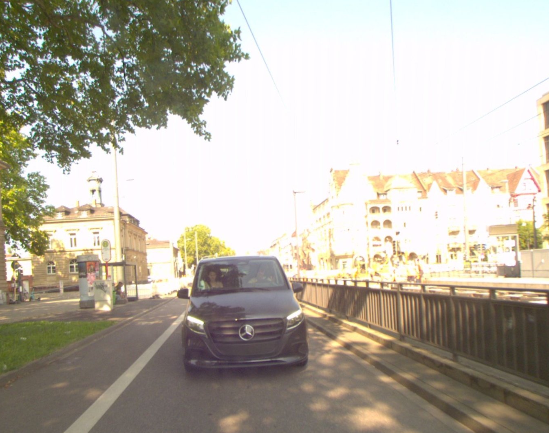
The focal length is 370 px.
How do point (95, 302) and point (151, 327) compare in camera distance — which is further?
point (95, 302)

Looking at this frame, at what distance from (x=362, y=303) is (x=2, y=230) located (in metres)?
25.6

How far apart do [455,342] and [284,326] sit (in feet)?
7.26

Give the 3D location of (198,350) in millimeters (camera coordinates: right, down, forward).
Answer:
(-1048, 1829, 4746)

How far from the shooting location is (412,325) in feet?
18.5

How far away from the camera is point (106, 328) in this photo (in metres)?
10.6

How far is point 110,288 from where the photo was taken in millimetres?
16367

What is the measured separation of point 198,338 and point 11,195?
30.5 m

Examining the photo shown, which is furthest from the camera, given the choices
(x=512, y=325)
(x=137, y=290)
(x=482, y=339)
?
(x=137, y=290)

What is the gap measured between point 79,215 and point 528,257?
50552mm

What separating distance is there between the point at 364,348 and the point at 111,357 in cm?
519

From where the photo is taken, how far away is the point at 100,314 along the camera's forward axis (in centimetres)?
1516

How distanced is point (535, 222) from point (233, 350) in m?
94.3

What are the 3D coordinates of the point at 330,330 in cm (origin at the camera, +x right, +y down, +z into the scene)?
(131, 279, 889)

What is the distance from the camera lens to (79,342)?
842 cm

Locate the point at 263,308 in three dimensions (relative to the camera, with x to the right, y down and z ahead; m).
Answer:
(-0.21, 1.42, 5.58)

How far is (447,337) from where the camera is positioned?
480cm

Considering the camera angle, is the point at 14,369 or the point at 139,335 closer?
the point at 14,369

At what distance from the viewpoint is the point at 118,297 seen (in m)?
20.3

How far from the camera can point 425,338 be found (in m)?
5.30

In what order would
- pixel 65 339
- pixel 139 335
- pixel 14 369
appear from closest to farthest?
pixel 14 369
pixel 65 339
pixel 139 335

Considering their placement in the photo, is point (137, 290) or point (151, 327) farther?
point (137, 290)

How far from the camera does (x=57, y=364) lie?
21.6 feet
